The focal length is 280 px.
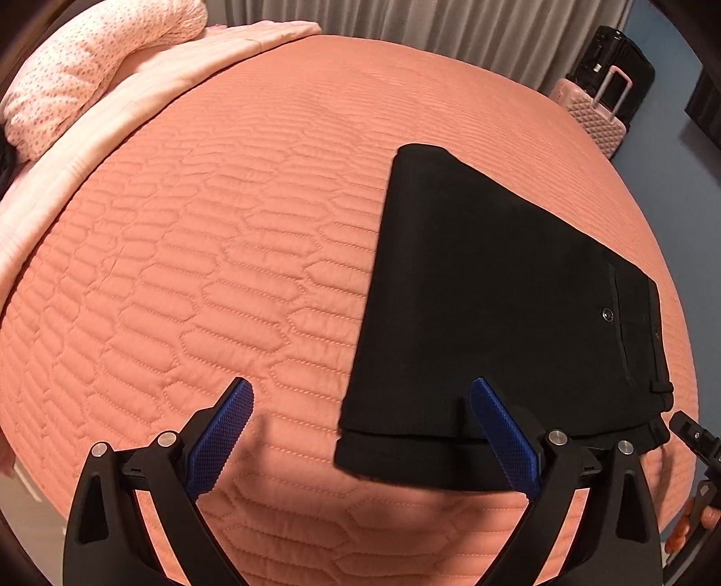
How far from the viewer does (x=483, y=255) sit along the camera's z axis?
0.615 ft

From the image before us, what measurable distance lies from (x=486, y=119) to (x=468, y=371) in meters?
0.452

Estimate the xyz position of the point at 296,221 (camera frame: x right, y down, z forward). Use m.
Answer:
(-0.050, -0.062, 0.202)

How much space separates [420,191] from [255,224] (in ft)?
0.426

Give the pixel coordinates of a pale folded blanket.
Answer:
(112, 135)

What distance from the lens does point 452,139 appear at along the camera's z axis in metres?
0.306

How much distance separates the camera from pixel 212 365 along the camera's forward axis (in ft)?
0.473

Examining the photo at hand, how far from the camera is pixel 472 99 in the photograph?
0.420 m

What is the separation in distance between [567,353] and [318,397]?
173mm

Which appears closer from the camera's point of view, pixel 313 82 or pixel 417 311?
pixel 417 311

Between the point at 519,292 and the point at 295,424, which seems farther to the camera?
the point at 519,292

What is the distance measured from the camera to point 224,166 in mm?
224

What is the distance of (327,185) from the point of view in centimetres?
22.5

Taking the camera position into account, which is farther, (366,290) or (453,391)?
(366,290)

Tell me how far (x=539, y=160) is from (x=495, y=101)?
0.819 feet

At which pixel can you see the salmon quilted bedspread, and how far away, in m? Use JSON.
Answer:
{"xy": [202, 270], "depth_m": 0.171}

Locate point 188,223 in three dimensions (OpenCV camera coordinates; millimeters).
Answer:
(-141, -65, 188)

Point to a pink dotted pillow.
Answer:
[90, 67]

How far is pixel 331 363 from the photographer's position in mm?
155

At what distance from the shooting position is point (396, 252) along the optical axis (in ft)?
0.579

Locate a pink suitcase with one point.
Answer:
(594, 113)
